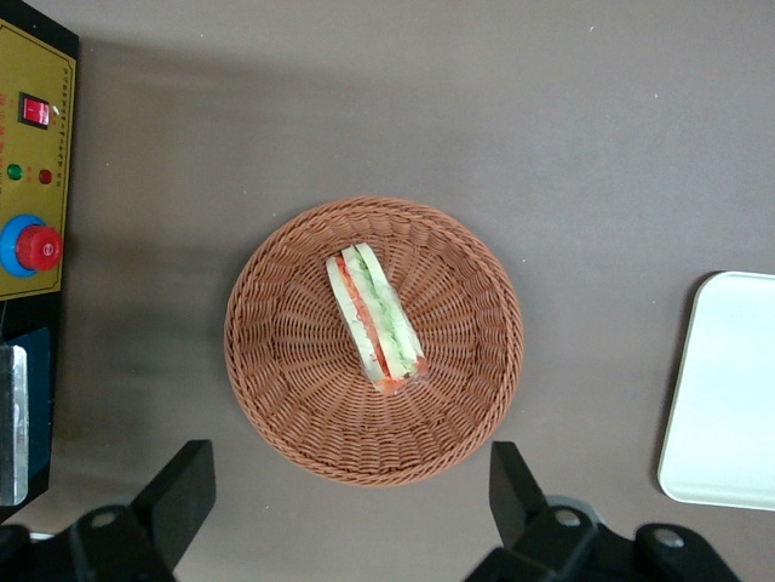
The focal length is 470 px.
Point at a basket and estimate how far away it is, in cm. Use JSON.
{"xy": [280, 363], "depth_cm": 50.9}
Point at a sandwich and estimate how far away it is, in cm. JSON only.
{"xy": [372, 317], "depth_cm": 42.6}
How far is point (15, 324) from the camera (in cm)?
43.6
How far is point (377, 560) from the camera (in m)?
0.562
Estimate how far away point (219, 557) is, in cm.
56.5
